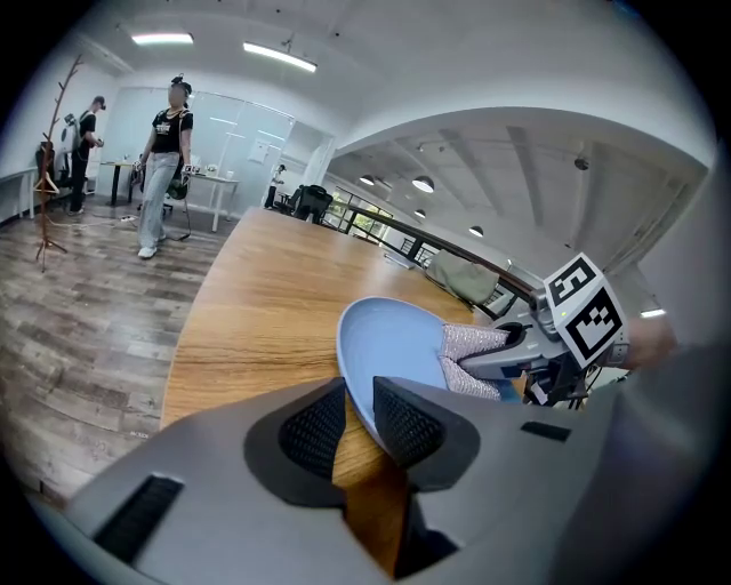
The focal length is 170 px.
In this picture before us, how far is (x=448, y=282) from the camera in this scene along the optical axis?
0.704 metres

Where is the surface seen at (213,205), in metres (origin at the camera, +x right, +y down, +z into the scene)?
(-2.791, -1.639, 2.377)

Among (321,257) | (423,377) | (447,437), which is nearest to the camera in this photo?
(447,437)

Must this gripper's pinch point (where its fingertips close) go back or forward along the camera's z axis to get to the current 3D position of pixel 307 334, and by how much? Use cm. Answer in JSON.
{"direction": "forward", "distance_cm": 6.4}

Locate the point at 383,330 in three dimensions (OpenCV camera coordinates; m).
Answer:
(0.026, 0.050, 0.222)

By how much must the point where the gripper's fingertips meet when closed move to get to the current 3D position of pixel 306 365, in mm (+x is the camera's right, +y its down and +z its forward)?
(-58, 10, 31)

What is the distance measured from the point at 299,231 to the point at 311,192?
216.1 centimetres

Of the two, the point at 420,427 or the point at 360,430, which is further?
the point at 360,430

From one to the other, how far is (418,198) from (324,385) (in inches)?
254.54

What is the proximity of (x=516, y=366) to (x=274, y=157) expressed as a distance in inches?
163.41

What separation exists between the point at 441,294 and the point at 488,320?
245 mm

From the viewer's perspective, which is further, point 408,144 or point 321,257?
point 408,144

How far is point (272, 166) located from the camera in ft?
8.861

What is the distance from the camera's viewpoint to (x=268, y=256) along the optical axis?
0.961ft

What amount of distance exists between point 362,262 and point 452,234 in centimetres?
600.1

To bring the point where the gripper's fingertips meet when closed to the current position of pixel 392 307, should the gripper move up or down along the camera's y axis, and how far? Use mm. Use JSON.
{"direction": "up", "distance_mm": 30}

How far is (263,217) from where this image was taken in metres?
0.536

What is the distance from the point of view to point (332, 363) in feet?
0.507

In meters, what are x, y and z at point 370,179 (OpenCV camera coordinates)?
(0.233, -3.650, 4.950)

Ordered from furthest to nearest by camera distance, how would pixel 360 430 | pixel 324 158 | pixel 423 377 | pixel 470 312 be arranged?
pixel 324 158 → pixel 470 312 → pixel 423 377 → pixel 360 430

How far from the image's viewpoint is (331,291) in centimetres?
27.8

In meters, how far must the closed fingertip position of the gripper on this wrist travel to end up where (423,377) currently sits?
0.094

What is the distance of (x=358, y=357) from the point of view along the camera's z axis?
0.528ft

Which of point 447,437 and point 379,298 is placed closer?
point 447,437

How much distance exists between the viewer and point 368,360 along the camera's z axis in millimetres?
164

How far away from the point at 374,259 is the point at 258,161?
3.658 metres

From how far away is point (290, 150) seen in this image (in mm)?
3050
